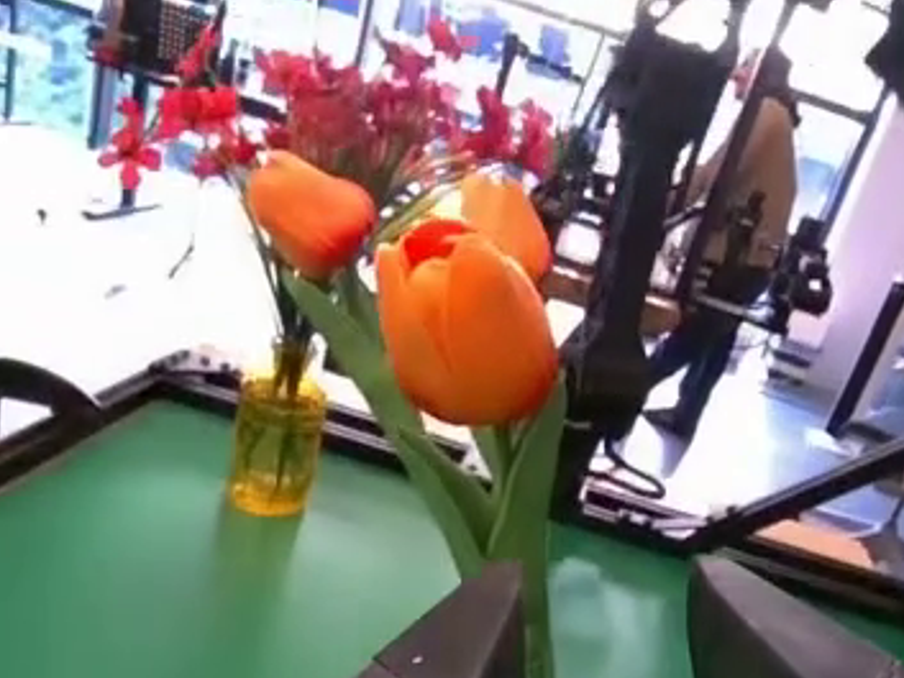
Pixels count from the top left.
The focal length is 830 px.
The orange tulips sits 70 mm from the gripper's fingertips.
